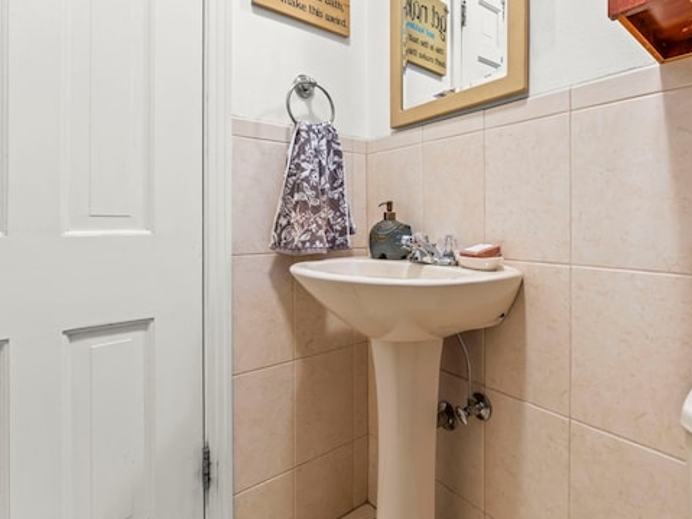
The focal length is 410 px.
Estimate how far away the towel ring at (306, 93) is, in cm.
123.8
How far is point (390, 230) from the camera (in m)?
1.18
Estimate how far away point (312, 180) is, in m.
1.16
